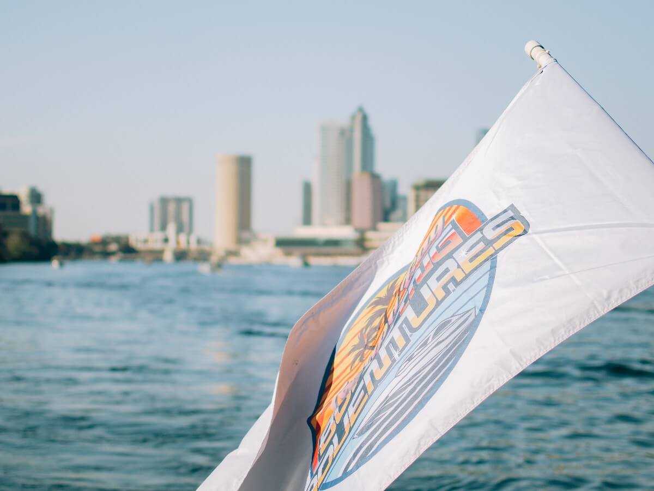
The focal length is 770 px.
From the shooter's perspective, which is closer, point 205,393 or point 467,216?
point 467,216

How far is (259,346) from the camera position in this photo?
2011 cm

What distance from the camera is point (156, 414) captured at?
1035cm

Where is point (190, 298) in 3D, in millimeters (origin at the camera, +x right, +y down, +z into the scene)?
(-7665, 2983, 43344)

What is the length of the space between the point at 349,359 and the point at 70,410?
8803 mm

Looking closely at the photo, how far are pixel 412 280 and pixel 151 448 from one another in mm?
6675

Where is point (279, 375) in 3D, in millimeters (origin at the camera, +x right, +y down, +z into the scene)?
(-171, 466, 2770)

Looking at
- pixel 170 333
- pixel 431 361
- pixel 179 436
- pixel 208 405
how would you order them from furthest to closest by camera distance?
pixel 170 333 > pixel 208 405 > pixel 179 436 > pixel 431 361

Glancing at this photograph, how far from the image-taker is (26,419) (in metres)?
9.97

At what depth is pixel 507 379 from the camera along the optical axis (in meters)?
2.01

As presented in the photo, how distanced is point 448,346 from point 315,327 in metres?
0.79

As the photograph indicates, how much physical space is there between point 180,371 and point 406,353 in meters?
12.9

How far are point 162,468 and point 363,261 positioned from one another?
5.34 m

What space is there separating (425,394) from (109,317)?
2800 centimetres

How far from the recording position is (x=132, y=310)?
33375 mm

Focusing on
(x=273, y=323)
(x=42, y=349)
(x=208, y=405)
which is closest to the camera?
(x=208, y=405)

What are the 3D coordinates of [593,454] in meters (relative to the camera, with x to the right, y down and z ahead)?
(2.83, 2.21, 8.20)

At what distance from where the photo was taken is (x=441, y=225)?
2.48 m

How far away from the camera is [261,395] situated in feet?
39.5

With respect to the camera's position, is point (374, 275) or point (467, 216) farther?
point (374, 275)

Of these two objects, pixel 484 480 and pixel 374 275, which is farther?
pixel 484 480

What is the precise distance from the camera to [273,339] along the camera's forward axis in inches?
866

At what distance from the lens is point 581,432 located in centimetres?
927
